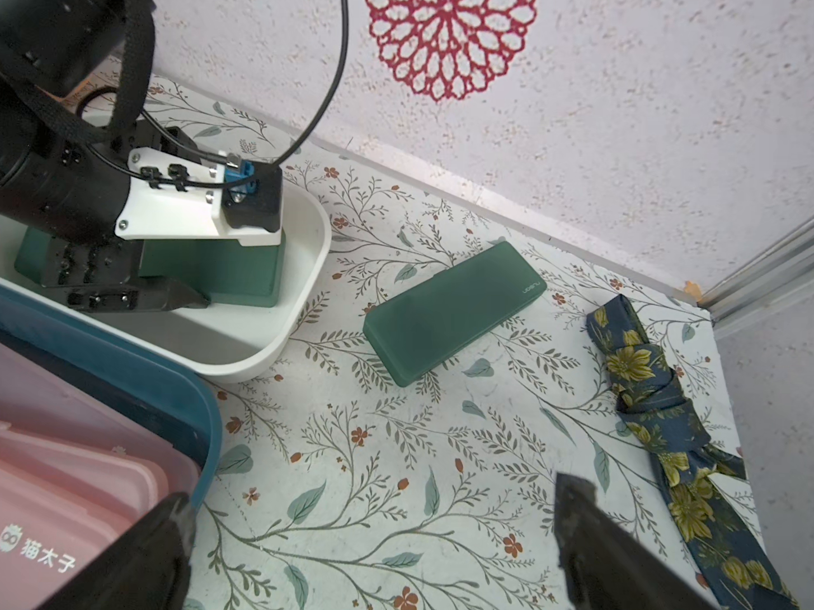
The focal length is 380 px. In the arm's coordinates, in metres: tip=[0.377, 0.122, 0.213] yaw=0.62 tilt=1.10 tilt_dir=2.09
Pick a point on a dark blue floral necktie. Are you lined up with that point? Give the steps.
Dark blue floral necktie: pixel (657, 391)
Where the gripper would land if it went straight down: (319, 562)
Offset right in the picture ≈ 0.286 m
Offset up in the picture ≈ 0.122 m
Picture right, in the arm's axes = (cos(yaw), sin(yaw)) = (cos(0.62), sin(0.62)) = (0.814, 0.581)
Picture up, in the arm's axes = (-sin(yaw), cos(yaw)) = (-0.581, 0.814)
Move = offset right × picture right + offset up × picture up = 0.286 × (0.814, 0.581) + 0.122 × (-0.581, 0.814) = (0.162, 0.265) m
New position = tip + move = (0.377, 0.122) + (0.162, 0.265) = (0.539, 0.387) m
Distance to move = √(0.162² + 0.265²) = 0.311 m
Lined up (within 0.02 m)? 0.311 ≥ 0.02, so no
